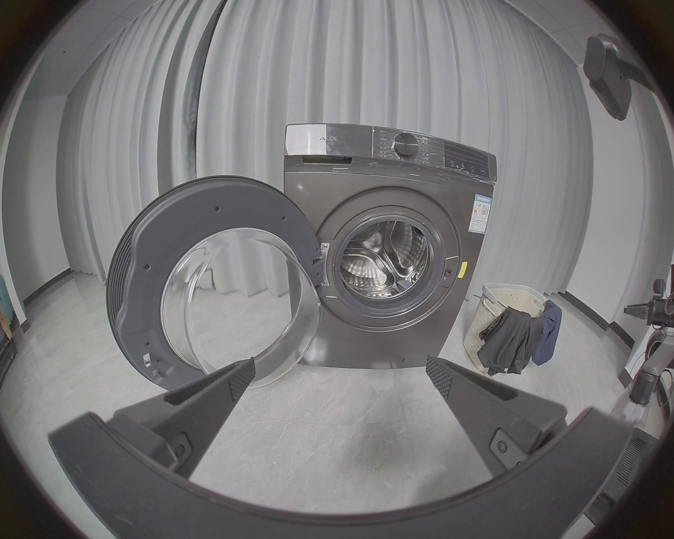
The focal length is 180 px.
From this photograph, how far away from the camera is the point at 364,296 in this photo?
2.066 feet

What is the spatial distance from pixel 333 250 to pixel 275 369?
1.081 feet

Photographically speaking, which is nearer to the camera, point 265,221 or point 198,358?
point 198,358

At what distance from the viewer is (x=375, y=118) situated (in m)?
0.770

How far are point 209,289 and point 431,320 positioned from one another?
1.395m

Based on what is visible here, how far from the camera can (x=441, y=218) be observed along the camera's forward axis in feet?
1.474

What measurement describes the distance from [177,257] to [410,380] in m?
0.836

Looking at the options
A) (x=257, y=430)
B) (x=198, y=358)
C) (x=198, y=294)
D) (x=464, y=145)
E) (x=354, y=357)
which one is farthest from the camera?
(x=198, y=294)

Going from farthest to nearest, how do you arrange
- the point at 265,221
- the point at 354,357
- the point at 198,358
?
the point at 354,357 > the point at 265,221 > the point at 198,358

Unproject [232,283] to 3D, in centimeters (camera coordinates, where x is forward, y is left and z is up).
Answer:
(116.9, 71.9, -10.0)

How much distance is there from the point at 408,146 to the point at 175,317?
1.839 ft

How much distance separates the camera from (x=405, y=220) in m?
0.451

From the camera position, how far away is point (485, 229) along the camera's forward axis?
44.7 centimetres

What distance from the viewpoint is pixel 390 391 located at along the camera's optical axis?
0.608m

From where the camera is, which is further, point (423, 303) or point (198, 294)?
point (198, 294)

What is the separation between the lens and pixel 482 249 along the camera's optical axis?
103.6cm

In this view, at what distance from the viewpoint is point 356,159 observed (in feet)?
1.284

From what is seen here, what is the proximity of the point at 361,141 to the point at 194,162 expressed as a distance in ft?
3.449

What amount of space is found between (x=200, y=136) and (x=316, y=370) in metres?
1.345

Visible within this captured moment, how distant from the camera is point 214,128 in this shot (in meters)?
0.757

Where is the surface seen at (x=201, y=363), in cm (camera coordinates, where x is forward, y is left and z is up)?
(20.2, 18.8, -13.1)

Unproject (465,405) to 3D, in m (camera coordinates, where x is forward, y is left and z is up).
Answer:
(0.059, -0.057, -0.061)

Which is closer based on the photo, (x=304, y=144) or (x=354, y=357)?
(x=304, y=144)
